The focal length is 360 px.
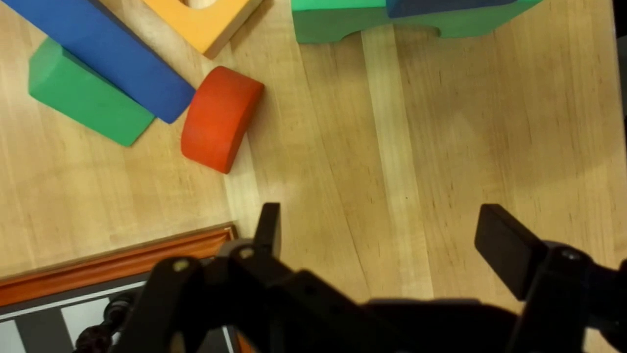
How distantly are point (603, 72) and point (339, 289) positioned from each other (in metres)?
0.281

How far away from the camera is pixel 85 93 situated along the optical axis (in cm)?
25.5

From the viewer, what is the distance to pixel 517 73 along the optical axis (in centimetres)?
29.2

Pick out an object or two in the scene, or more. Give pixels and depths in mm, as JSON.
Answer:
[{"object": "green block", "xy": [88, 93], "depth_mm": 256}, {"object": "red half-round block", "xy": [220, 118], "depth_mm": 257}, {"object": "tabletop", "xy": [342, 171], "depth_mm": 301}, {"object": "chessboard", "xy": [112, 266], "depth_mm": 292}, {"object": "long blue block", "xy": [117, 54], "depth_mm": 258}, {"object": "green arch", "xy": [337, 24], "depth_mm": 242}]

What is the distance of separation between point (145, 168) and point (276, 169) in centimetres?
11.0

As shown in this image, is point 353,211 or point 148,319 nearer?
point 148,319

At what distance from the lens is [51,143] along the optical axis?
0.988ft

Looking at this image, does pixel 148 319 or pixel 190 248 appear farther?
pixel 190 248

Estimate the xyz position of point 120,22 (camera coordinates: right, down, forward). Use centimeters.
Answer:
(-14.6, -11.7, 27.2)

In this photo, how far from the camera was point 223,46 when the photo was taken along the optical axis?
28.9cm

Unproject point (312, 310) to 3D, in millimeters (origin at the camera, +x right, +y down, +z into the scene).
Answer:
(0, 31, 82)

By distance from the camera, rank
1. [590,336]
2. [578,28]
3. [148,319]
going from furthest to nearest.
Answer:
[590,336]
[578,28]
[148,319]

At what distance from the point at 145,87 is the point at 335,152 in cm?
15.7

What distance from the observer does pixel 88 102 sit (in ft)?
0.850

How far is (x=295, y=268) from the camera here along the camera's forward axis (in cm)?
31.0

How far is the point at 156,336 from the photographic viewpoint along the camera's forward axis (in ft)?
0.262

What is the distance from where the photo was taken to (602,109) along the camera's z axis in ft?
0.967

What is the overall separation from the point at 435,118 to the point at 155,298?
26.0 cm
